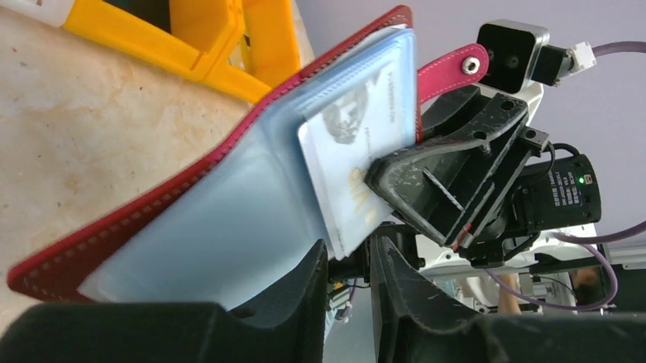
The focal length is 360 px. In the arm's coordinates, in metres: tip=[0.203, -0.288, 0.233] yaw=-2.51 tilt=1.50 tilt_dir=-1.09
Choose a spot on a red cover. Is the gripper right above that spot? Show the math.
Red cover: pixel (47, 277)
Going straight down, the gripper lands at: (53, 301)
Gap right in the image ≈ -0.075 m
Gap up in the image ≈ -0.029 m, ignoring height (the point only appears above the landing spot because of the viewpoint)
Image right, in the arm's axes = (cos(yaw), sin(yaw)) = (cos(-2.51), sin(-2.51)) = (-0.807, -0.590)
Image up, in the arm's axes = (-sin(yaw), cos(yaw)) = (0.590, -0.807)
Move = gap right × image right + gap up × image up = -0.075 × (-0.807, -0.590) + (-0.029) × (0.590, -0.807) = (0.043, 0.068) m
Target = tip + move = (0.203, -0.288) + (0.043, 0.068) = (0.246, -0.220) m
Distance to move = √(0.043² + 0.068²) = 0.080 m
Lined up (within 0.02 m)? 0.080 ≥ 0.02, so no
